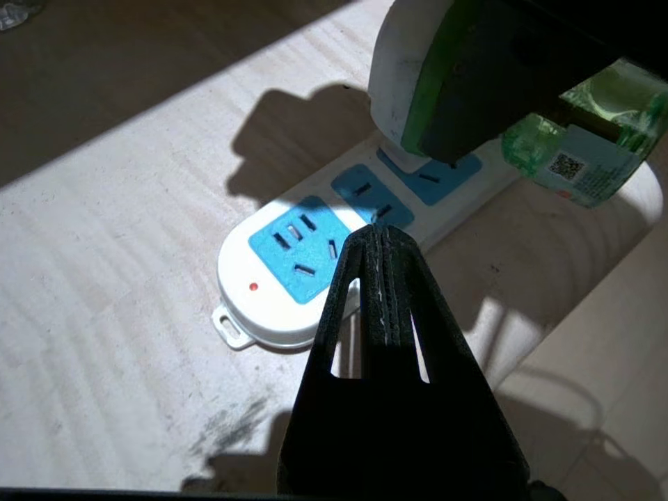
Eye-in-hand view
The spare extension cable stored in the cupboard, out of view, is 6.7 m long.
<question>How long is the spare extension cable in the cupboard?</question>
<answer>6.7 m</answer>
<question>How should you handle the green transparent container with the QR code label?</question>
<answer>Grip it gently so that you don't crush or tip it.</answer>
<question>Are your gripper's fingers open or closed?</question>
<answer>Closed, tips together</answer>
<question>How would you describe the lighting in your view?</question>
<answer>Harsh light with strong dark shadows</answer>
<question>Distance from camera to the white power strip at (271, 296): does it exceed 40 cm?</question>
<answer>nope</answer>
